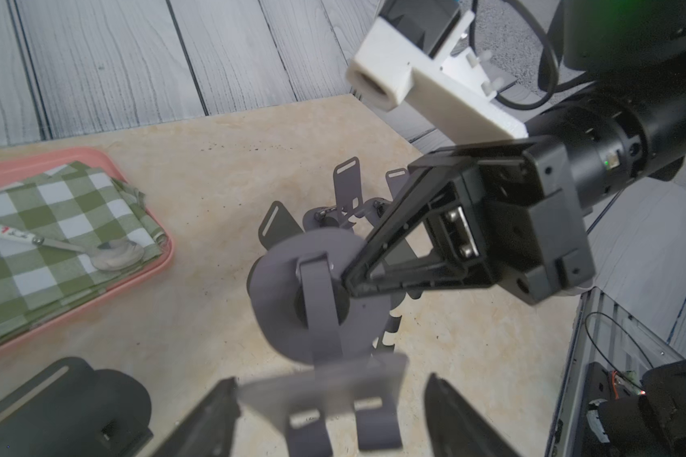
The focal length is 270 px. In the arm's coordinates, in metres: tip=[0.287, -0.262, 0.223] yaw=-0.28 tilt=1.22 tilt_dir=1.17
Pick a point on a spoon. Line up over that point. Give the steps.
Spoon: pixel (115, 255)
Spot straight below the gripper: (249, 453)
Error right in the picture ≈ -0.170 m
Error up in the picture ≈ 0.150 m
Picture right, in the arm's axes = (cos(yaw), sin(yaw)) = (cos(-0.28), sin(-0.28)) = (0.961, -0.276)
Picture up, in the arm's axes = (-sin(yaw), cos(yaw)) = (0.276, 0.961)
Move = error right × picture right + error up × picture up = -0.170 × (0.961, -0.276) + 0.150 × (0.276, 0.961) = (-0.122, 0.191) m
Target = tip + move = (0.287, -0.262) + (-0.122, 0.191) = (0.165, -0.071) m
Length of the move = √((-0.122)² + 0.191²) = 0.227 m
Lined up already (within 0.02 m)? 0.227 ≥ 0.02, so no
